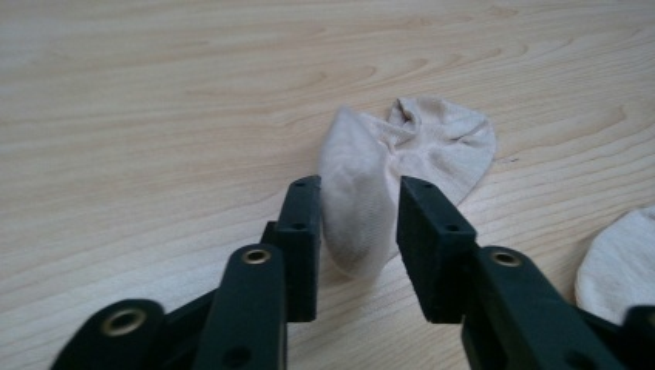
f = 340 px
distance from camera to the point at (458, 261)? Roughly 8cm.
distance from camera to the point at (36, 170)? Roughly 17cm.
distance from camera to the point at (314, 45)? Roughly 27cm.
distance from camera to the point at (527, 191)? Roughly 20cm.
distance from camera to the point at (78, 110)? Roughly 20cm.
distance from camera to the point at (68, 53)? Roughly 23cm.
